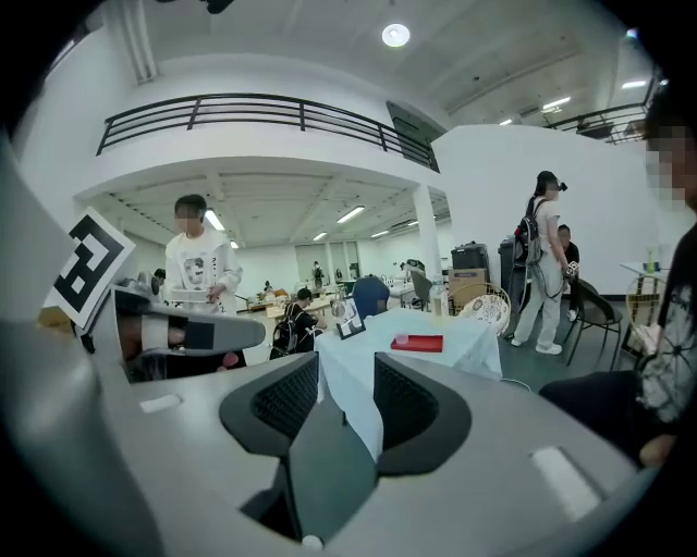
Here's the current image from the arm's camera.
Of the spot at x=318, y=137 and the spot at x=258, y=288, the one farther from the camera is the spot at x=258, y=288.
From the spot at x=393, y=205 to the spot at x=294, y=182 it is 2.47 metres.
Straight-line distance, the spot at x=258, y=288 to the spot at x=318, y=137: 5.13 metres.
In camera coordinates, the spot at x=427, y=182 has a depth of 2.75 metres.
The camera is separated from the spot at x=294, y=182 by 2.53 metres.
The depth at the spot at x=393, y=205 is 3.88 metres.
Measured from the camera, the spot at x=462, y=232 sits behind the spot at x=242, y=189 by 0.47 metres.
